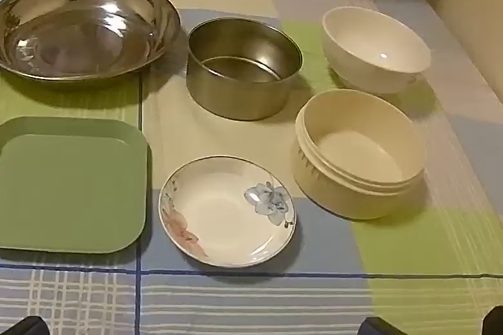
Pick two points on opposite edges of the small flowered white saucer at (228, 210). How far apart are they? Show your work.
Real size: about 10.3 cm
Edge pixels: (158, 212), (295, 212)
Size in pixels = 295 - 158 = 137 px
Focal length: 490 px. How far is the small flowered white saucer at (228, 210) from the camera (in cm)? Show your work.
Distance = focal length * real size / size in pixels = 490 * 10.3 / 137 = 36.8 cm
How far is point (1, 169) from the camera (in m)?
0.380
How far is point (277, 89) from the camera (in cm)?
42.7
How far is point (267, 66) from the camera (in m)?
0.499
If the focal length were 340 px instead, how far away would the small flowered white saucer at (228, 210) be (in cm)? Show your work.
Distance = focal length * real size / size in pixels = 340 * 10.3 / 137 = 25.6 cm
